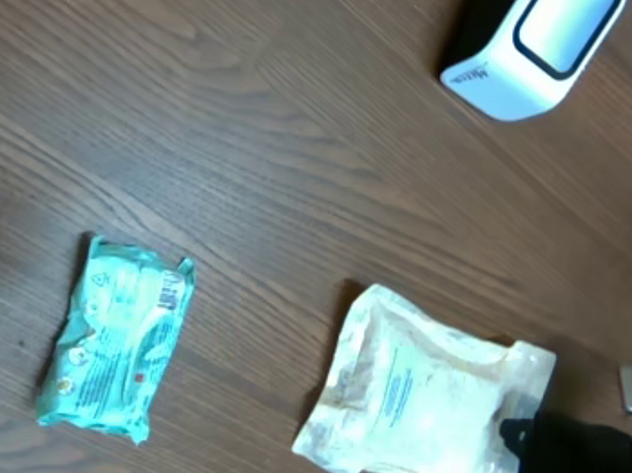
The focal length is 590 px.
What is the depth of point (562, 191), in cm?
56.1
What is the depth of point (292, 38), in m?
0.44
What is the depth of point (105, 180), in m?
0.39
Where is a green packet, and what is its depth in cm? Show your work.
Pixel: (134, 294)
Endpoints: (89, 428), (145, 250)
Span in the image = √((145 − 89)² + (428 − 250)²) = 187 px
Physical span ≈ 11.5 cm
Distance from the camera = focal length × physical span ÷ span in the image = 590 × 11.5 ÷ 187 = 36.3 cm
